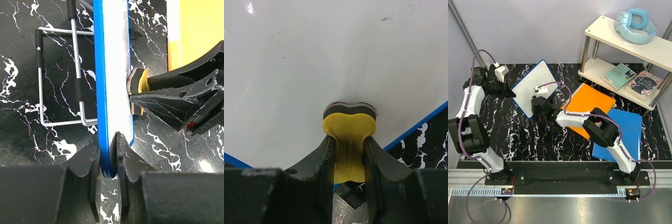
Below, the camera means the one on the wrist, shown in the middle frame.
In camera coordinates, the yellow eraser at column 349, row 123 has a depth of 12.1 centimetres.
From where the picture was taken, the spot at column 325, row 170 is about 8.6 centimetres away.
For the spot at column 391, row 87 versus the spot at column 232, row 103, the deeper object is the spot at column 391, row 87.
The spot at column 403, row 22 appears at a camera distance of 11.7 centimetres.
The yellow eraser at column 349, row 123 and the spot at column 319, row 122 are 2.9 centimetres apart.
